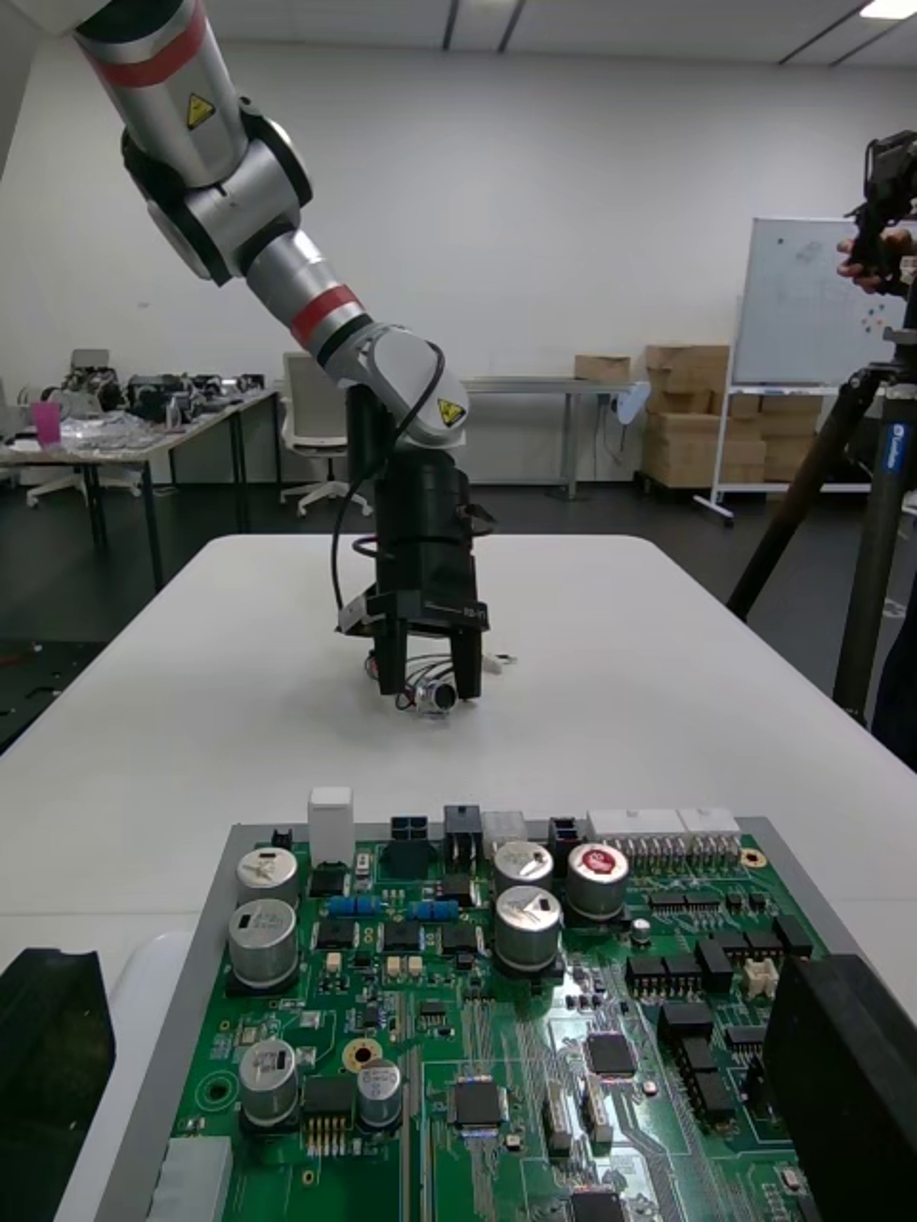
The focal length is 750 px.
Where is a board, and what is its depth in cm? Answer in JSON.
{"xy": [660, 1152], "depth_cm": 15.9}
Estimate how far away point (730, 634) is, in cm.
85.4
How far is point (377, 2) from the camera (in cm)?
384.2
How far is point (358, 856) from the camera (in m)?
0.246
